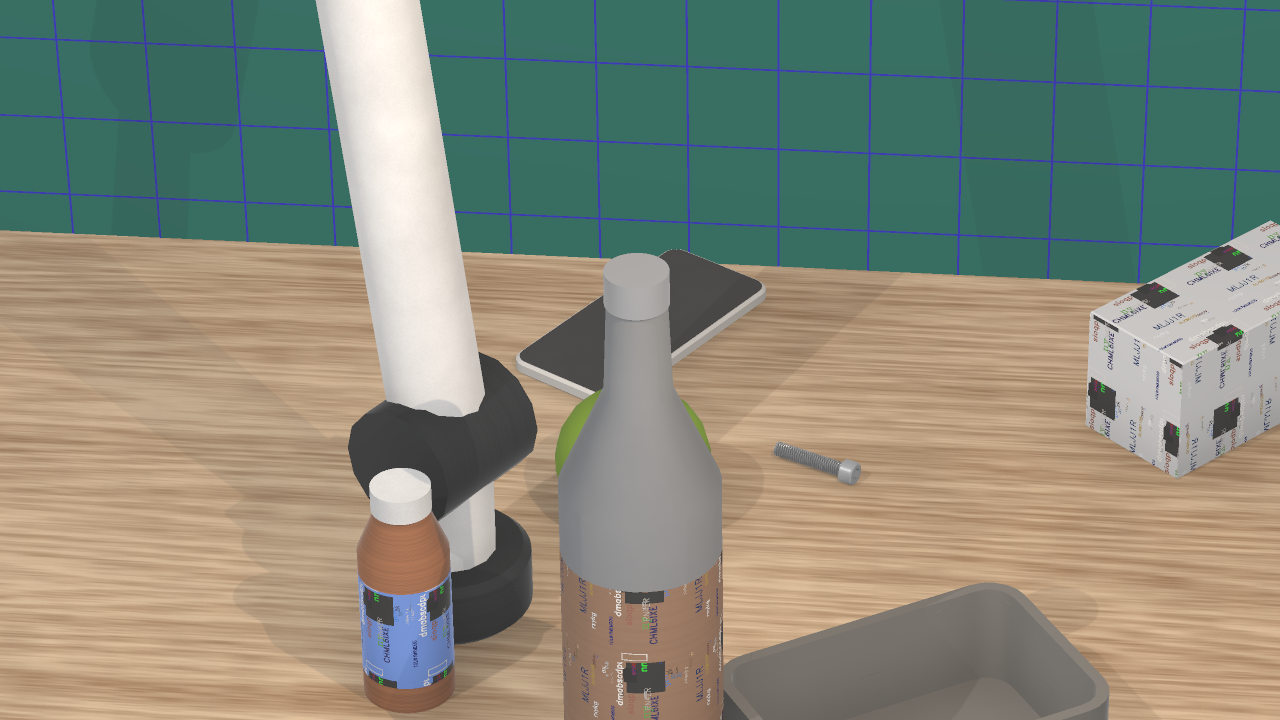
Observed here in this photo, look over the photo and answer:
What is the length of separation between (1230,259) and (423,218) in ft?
1.62

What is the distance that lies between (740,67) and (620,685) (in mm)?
739

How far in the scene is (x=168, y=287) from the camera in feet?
9.44

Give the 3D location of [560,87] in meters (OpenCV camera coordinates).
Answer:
(-0.048, -0.163, 3.086)

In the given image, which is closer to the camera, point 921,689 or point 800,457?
point 921,689

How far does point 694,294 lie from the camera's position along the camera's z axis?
2.85m

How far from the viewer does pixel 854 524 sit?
267.7 cm

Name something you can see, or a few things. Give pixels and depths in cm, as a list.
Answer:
- bottle (405, 597): 250.9 cm
- bolt (820, 462): 271.1 cm

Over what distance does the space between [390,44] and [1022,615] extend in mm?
417

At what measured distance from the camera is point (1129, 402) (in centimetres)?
271.3

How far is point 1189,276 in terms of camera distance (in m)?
2.74

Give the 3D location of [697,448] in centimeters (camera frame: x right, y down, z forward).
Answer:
(2.6, 4.1, 236.6)

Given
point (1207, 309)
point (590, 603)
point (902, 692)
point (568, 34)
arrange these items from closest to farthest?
1. point (590, 603)
2. point (902, 692)
3. point (1207, 309)
4. point (568, 34)

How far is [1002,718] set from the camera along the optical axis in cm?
253.2

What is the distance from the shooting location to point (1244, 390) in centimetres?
271.4

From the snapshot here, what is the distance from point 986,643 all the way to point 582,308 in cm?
40.4

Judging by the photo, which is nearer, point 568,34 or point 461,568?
point 461,568

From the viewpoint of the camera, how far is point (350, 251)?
2.91 metres
